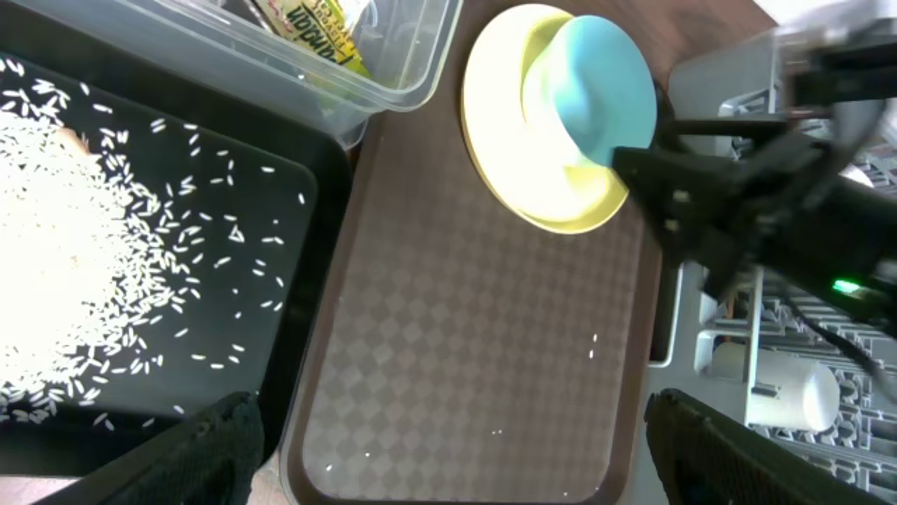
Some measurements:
<question>gripper pushed 0.4 metres where it points... still short of the brown tray seen at (466, 404)? (Y/N)</question>
<answer>N</answer>
<question>Estimate the camera's range to the yellow plate seen at (565, 198). (in metres)</question>
<answer>It's roughly 0.383 metres from the lens.</answer>
<question>Should the TCP slide left or right to align with the yellow plate seen at (565, 198)?</question>
<answer>It's right for the yellow plate seen at (565, 198).</answer>
